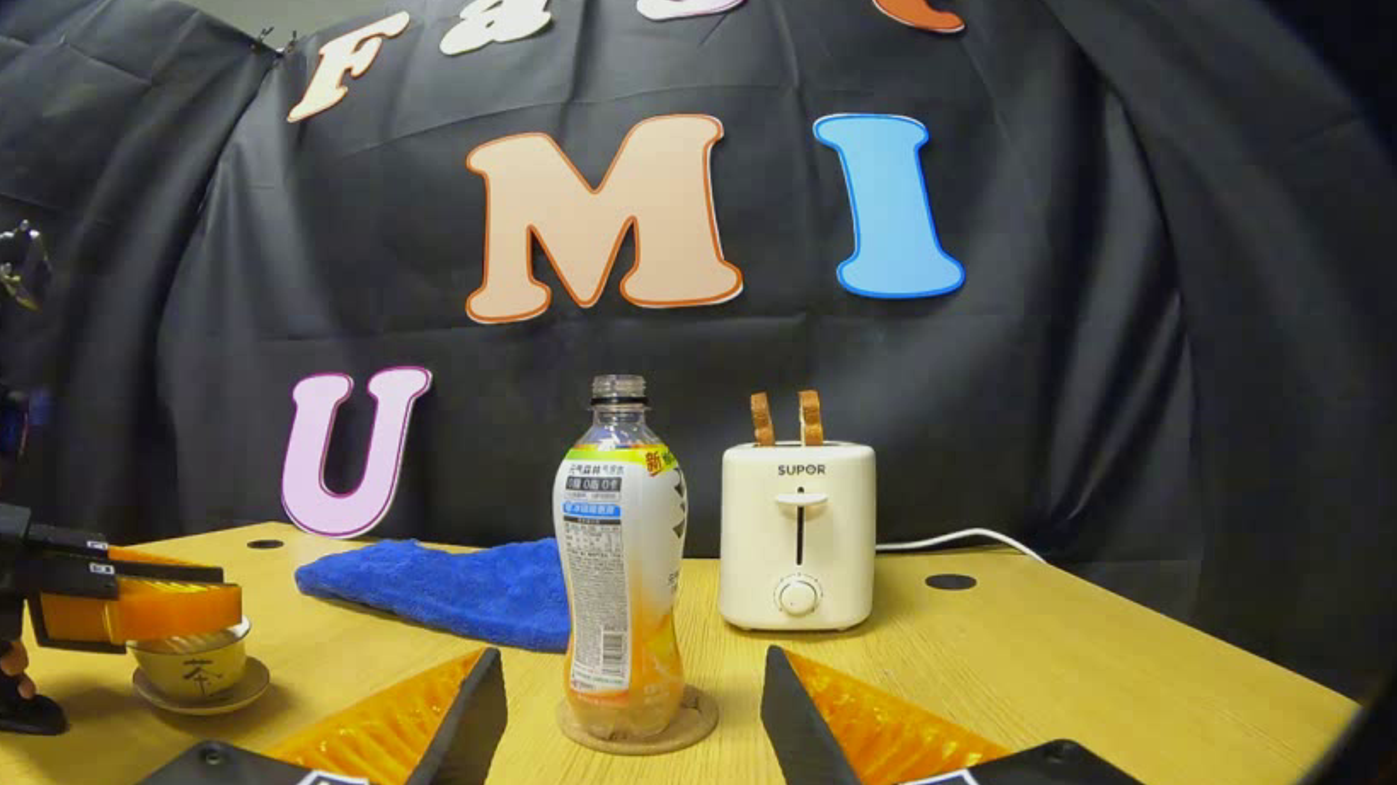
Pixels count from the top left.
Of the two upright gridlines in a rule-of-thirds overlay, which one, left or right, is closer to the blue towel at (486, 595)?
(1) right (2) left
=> 2
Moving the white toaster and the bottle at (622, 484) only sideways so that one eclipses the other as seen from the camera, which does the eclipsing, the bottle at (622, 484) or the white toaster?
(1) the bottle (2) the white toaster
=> 1
